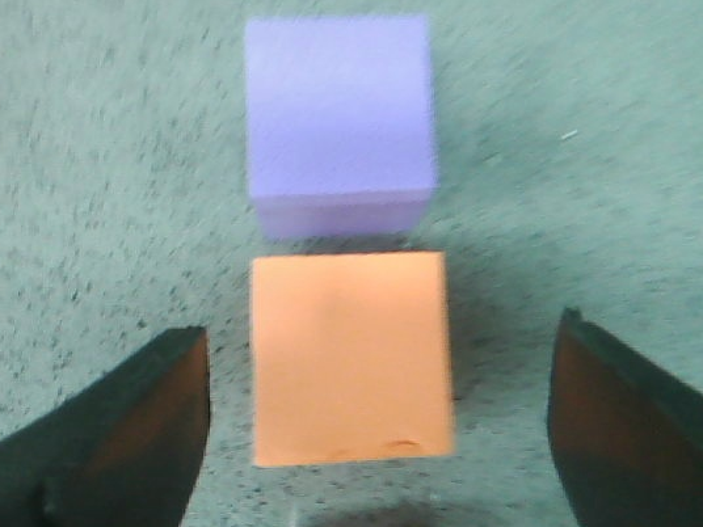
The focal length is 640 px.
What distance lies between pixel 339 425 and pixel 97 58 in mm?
189

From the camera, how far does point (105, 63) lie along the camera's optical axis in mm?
275

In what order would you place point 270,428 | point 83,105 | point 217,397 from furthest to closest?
point 83,105 → point 217,397 → point 270,428

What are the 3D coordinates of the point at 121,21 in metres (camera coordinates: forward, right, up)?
(0.278, -0.100, 0.105)

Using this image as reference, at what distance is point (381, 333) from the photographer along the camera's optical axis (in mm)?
197

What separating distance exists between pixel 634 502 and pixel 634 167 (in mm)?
217

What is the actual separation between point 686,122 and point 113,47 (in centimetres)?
25.2

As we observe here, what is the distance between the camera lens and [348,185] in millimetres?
205

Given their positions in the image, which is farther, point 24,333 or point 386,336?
point 24,333

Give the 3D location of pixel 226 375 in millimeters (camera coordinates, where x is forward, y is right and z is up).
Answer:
(252, -48, -43)

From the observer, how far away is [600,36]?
28.3 cm

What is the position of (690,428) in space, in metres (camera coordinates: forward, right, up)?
(0.077, 0.040, -0.019)

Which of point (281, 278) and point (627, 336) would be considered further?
point (627, 336)

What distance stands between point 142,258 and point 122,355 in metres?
0.038

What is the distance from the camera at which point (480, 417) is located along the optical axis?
0.826 ft

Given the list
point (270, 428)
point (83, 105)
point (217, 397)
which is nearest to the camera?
point (270, 428)

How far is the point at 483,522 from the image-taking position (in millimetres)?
245

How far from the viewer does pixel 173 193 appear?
0.265 metres

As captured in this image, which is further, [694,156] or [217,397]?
[694,156]

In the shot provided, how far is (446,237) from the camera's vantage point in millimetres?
264

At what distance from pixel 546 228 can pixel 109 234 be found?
0.178 m

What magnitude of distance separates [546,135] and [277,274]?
14.3 centimetres

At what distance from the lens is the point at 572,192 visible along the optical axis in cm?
26.9
